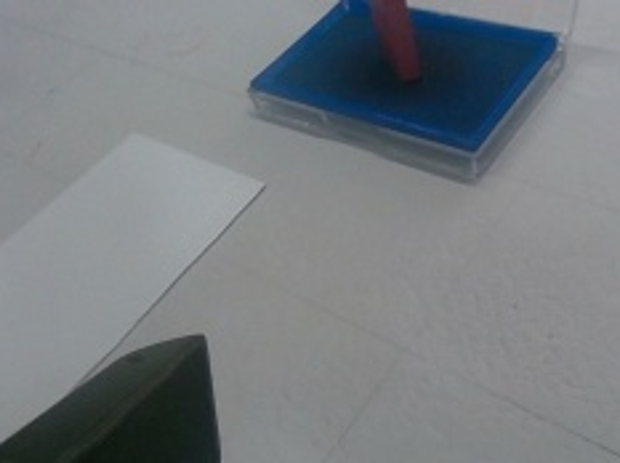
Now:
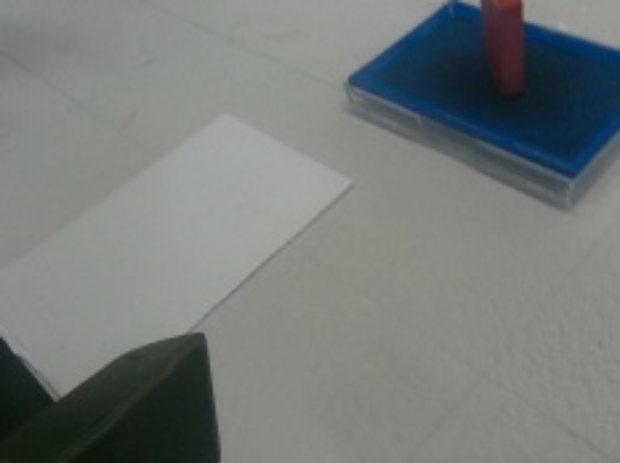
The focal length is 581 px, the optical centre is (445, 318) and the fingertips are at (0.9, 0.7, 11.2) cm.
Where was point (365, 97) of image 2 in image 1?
[269, 99]
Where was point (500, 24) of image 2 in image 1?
[387, 13]
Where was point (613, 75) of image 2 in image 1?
[505, 50]
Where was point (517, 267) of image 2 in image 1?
[430, 244]
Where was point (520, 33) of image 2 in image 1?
[407, 20]
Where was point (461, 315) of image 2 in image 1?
[379, 296]
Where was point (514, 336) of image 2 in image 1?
[432, 310]
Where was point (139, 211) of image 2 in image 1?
[52, 240]
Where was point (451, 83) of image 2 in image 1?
[350, 76]
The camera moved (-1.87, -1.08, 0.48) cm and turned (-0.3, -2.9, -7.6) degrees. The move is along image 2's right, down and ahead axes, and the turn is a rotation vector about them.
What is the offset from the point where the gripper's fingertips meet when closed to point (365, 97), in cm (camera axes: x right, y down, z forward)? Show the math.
Match in image 1: (269, 99)
Lens distortion: small
With the camera's turn undone = (269, 99) rotated by (0.3, 2.9, 7.6) degrees = (330, 79)
Shift in x = 330 − 365 = -35 px
Pixels from centre = 330 − 445 = -115 px
Depth = (focal length × move right − pixels from centre × move ahead) / shift = (581 × (-1.87) − (-115) × 0.48) / (-35) = (-1086.47 − (-55.2)) / (-35) = -1031.27 / (-35) = 29.5 cm
Right of the camera = (x − centre x) × depth / focal length = (365 − 445) × 29.5 / 581 = -4.1 cm
Down from the camera = (y − centre y) × depth / focal length = (97 − 318) × 29.5 / 581 = -11.2 cm
From the fingertips = (right, down, depth) − fingertips = (-4.1, -11.2, 29.5) − (0.9, 0.7, 11.2) = (-5.0, -11.9, 18.3) cm
Between the fingers? no
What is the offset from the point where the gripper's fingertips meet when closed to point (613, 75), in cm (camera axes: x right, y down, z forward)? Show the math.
Match in image 1: (505, 50)
Lens distortion: small
With the camera's turn undone = (505, 50) rotated by (0.3, 2.9, 7.6) degrees = (571, 56)
Shift in x = 571 − 613 = -42 px
Pixels from centre = 571 − 445 = 126 px
Depth = (focal length × move right − pixels from centre × move ahead) / shift = (581 × (-1.87) − 126 × 0.48) / (-42) = (-1086.47 − 60.48) / (-42) = -1146.95 / (-42) = 27.3 cm
Right of the camera = (x − centre x) × depth / focal length = (613 − 445) × 27.3 / 581 = 7.9 cm
Down from the camera = (y − centre y) × depth / focal length = (75 − 318) × 27.3 / 581 = -11.4 cm
From the fingertips = (right, down, depth) − fingertips = (7.9, -11.4, 27.3) − (0.9, 0.7, 11.2) = (7.0, -12.1, 16.1) cm
Between the fingers? no
